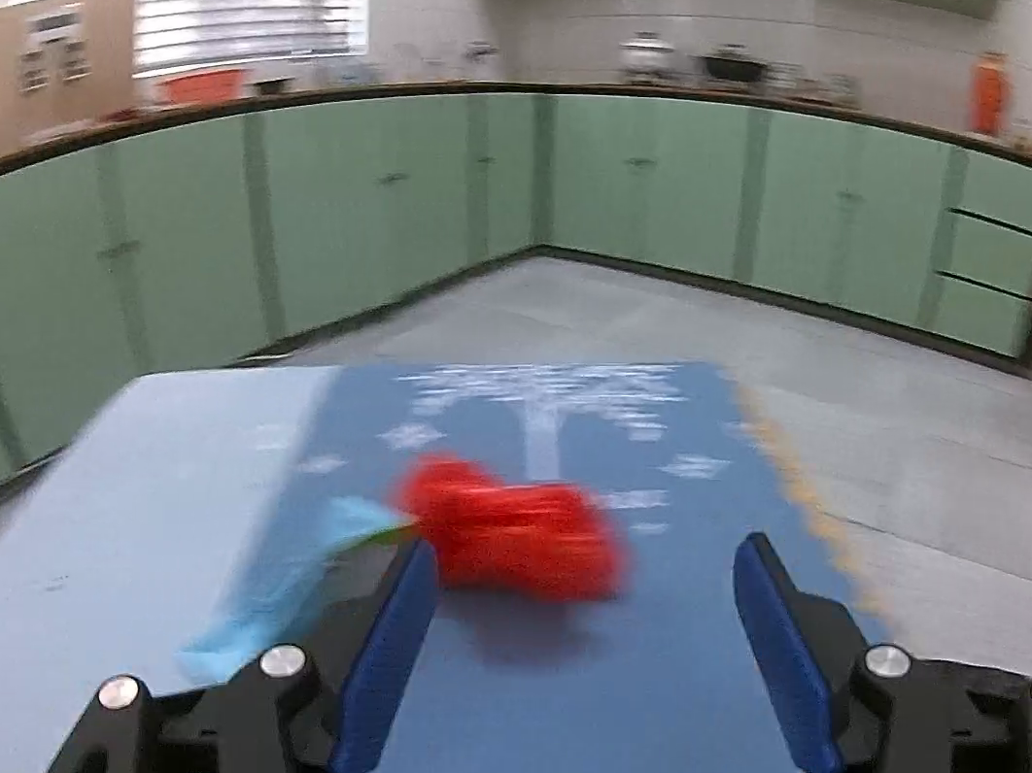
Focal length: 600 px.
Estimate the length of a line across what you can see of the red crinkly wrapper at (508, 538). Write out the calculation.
Real span: about 4.7 cm
Edges: (497, 589), (521, 484)
Apparent span = sqrt((521 - 497)^2 + (589 - 484)^2) = 108 px
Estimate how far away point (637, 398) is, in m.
0.448
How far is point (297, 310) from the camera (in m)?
1.647
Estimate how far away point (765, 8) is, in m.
2.156
